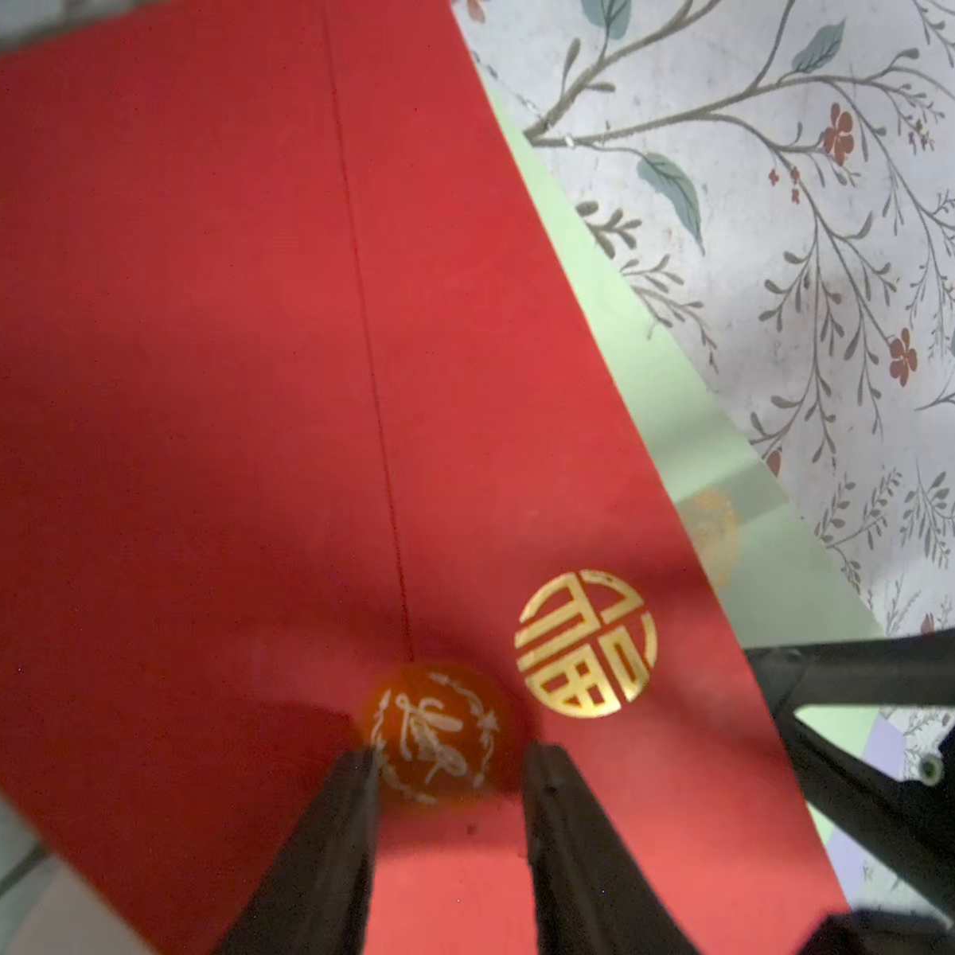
What is the separation between the fingertips and the red envelope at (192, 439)? Reply in plain English.
Answer:
That's about 0.070 metres.
